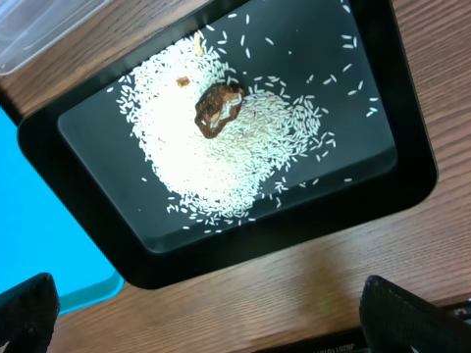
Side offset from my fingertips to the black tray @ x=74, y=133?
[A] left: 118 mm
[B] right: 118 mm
[A] left: 118 mm
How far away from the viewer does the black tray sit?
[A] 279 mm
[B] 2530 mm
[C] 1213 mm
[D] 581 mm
[A] 279 mm
